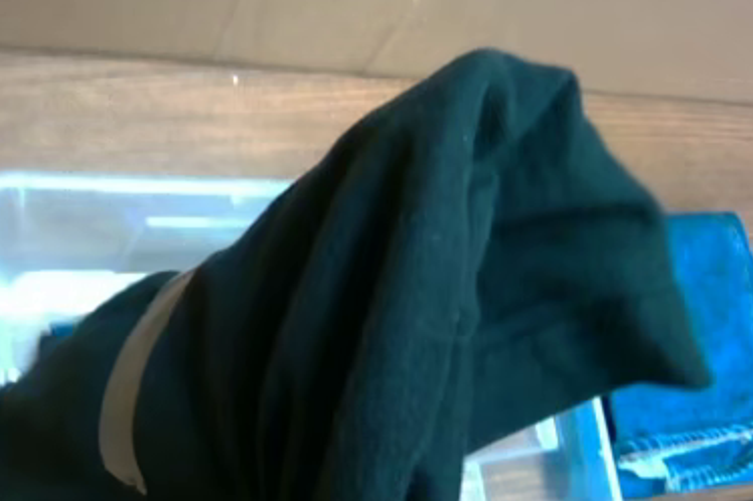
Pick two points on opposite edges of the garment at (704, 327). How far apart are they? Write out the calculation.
Actual size ~ 27.3 cm
Opposite edges: (687, 214), (729, 482)
Size in pixels = sqrt((729 - 687)**2 + (482 - 214)**2) = 271 px
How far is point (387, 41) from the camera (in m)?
0.57
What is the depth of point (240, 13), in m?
0.50
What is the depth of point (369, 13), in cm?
52.5
